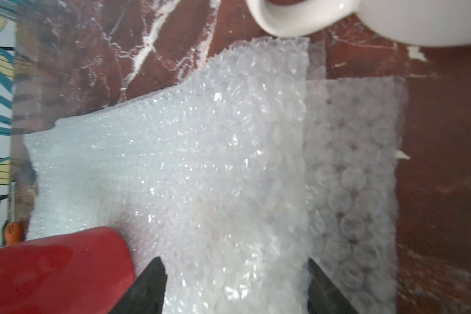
(1) Approach-axis distance from fingertips to the bubble wrap located at (359,223), please. Use centimeters.
Solution: 1.3 centimeters
(2) How far are you from the handle located at (297,20)? Measure from the fingertips.
(A) 4.8 centimeters (B) 3.3 centimeters (C) 10.4 centimeters (D) 7.1 centimeters
Solution: (C) 10.4 centimeters
(3) Looking at the image, how far left or right of the fingertips is the bubble wrap located at (359,223)?
(A) 5.9 centimeters left (B) 5.9 centimeters right
Solution: (B) 5.9 centimeters right
